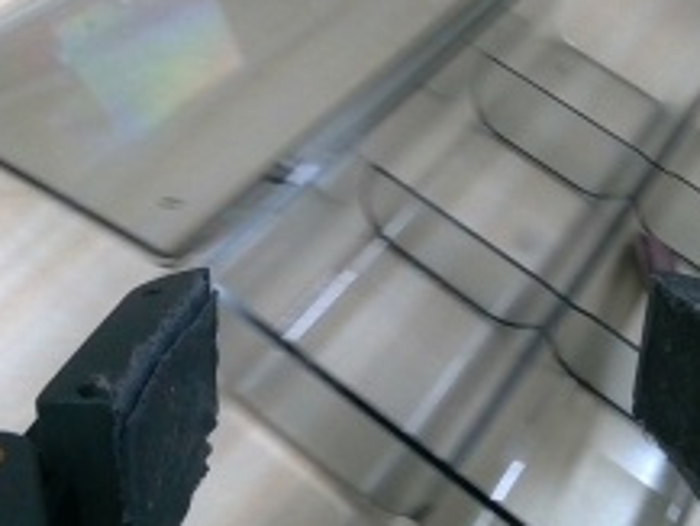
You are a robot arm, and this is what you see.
### How far off is the surface at [520, 250] from the surface at [511, 353], in mm? Number only.
34

### What's the camera depth reading for the surface at [50, 340], in mm? Number only.
170

### How far does the surface at [366, 353] lie from the point of view of this shot, in mm? Number only.
181

